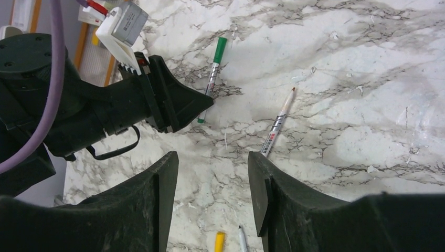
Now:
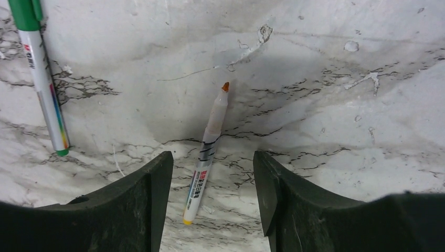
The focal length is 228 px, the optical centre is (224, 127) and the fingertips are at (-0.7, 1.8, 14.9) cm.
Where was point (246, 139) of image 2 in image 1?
[298, 119]
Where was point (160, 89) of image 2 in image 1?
[263, 92]
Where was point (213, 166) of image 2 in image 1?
[278, 136]
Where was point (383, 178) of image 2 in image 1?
[373, 146]
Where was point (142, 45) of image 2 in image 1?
[262, 73]
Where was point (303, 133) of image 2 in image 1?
[328, 116]
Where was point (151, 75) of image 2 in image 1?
[261, 86]
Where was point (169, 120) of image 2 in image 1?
[263, 108]
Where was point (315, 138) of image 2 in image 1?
[334, 119]
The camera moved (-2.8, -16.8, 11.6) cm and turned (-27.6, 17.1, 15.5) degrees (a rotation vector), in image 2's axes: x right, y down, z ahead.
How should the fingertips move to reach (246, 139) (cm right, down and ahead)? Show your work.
Same point in image 1: (298, 119)
Lens distortion: small
With the camera's turn undone = (298, 119) rotated by (27.6, -17.1, -15.5) degrees = (211, -12)
Parallax in y = -12 − 139 = -151 px
Pixels from centre = -12 − 127 = -139 px
Depth = (focal length × move down − pixels from centre × move ahead) ÷ parallax = (228 × (-16.8) − (-139) × 11.6) ÷ (-151) = (-3830.4 − (-1612.4)) ÷ (-151) = -2218 ÷ (-151) = 14.7 cm
Right of the camera = (x − centre x) × depth ÷ focal length = (246 − 224) × 14.7 ÷ 228 = 1.4 cm
Down from the camera = (y − centre y) × depth ÷ focal length = (139 − 127) × 14.7 ÷ 228 = 0.8 cm
From the fingertips = (right, down, depth) − fingertips = (1.4, 0.8, 14.7) − (-0.7, 1.8, 14.9) = (2.1, -1.0, -0.2) cm
Is that point where the fingertips would close? maybe
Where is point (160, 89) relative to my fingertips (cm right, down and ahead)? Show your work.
Same point in image 1: (263, 92)
Lens distortion: small
With the camera's turn undone = (263, 92) rotated by (27.6, -17.1, -15.5) degrees = (164, -42)
Parallax in y = -42 − 89 = -131 px
Pixels from centre = -42 − 127 = -169 px
Depth = (focal length × move down − pixels from centre × move ahead) ÷ parallax = (228 × (-16.8) − (-169) × 11.6) ÷ (-131) = (-3830.4 − (-1960.4)) ÷ (-131) = -1870 ÷ (-131) = 14.3 cm
Right of the camera = (x − centre x) × depth ÷ focal length = (160 − 224) × 14.3 ÷ 228 = -4.0 cm
Down from the camera = (y − centre y) × depth ÷ focal length = (89 − 127) × 14.3 ÷ 228 = -2.4 cm
From the fingertips = (right, down, depth) − fingertips = (-4.0, -2.4, 14.3) − (-0.7, 1.8, 14.9) = (-3.3, -4.2, -0.6) cm
Is that point where the fingertips would close? no
